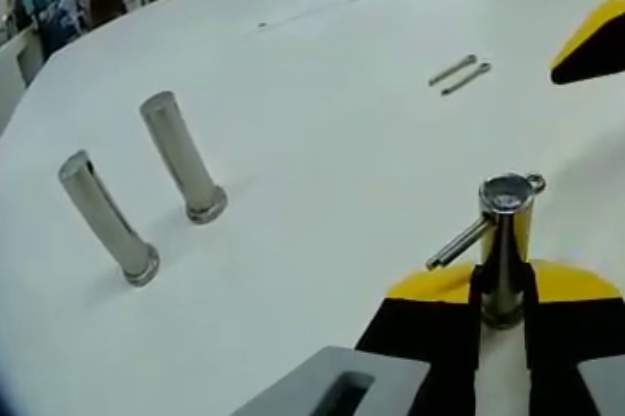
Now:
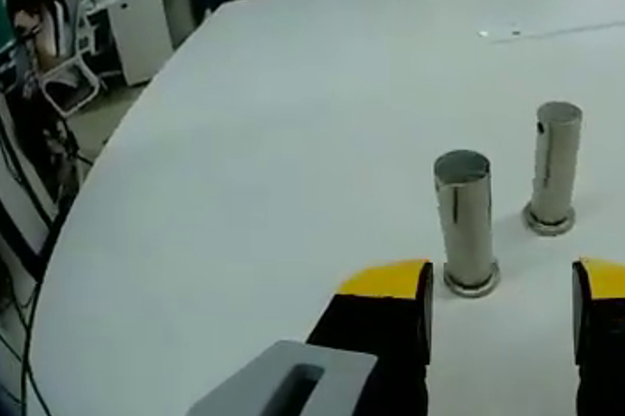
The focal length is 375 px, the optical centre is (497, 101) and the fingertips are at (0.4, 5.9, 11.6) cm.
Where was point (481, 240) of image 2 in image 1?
[116, 230]
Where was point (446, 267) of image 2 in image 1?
[120, 259]
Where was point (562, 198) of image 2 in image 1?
[197, 183]
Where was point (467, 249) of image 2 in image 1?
[112, 240]
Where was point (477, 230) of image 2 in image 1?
[108, 221]
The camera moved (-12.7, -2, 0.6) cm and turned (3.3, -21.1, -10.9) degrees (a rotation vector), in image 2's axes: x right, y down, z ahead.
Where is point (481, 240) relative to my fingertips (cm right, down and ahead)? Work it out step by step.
Match in image 1: (116, 230)
Lens distortion: too large to triangulate
Depth ≈ 13.7 cm
Right of the camera ≈ -0.6 cm
Down from the camera ≈ 5.3 cm
From the fingertips = (right, down, depth) - fingertips = (-0.6, 5.3, 13.7) - (0.4, 5.9, 11.6) = (-1.0, -0.6, 2.1) cm
Would closing now pinch that exact spot? no
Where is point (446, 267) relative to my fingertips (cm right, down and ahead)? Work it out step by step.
Match in image 1: (120, 259)
Lens distortion: too large to triangulate
Depth ≈ 15.0 cm
Right of the camera ≈ -2.2 cm
Down from the camera ≈ 7.2 cm
From the fingertips = (right, down, depth) - fingertips = (-2.2, 7.2, 15.0) - (0.4, 5.9, 11.6) = (-2.6, 1.3, 3.4) cm
Would closing now pinch that exact spot? no
